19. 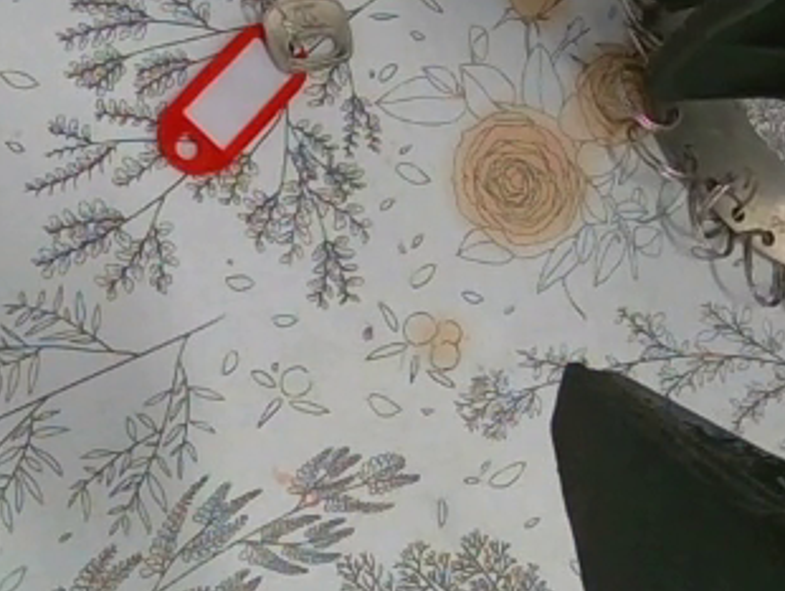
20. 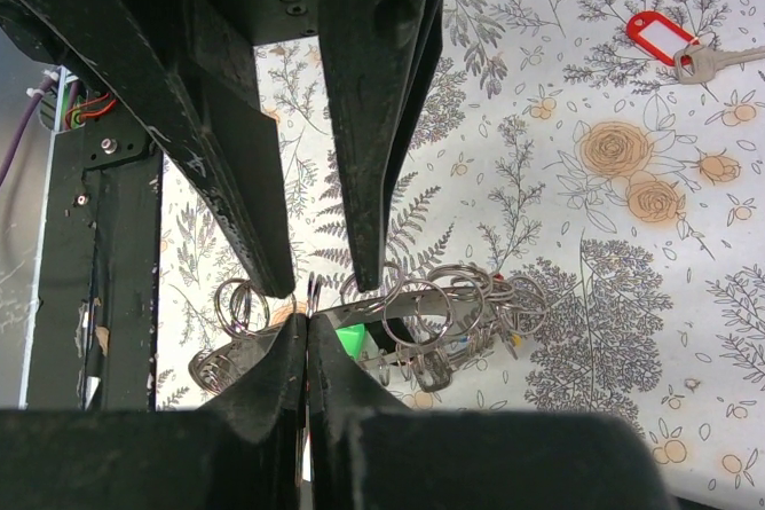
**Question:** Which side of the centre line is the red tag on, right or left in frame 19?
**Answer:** Left.

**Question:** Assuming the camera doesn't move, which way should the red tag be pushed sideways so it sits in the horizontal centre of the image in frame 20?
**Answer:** Left.

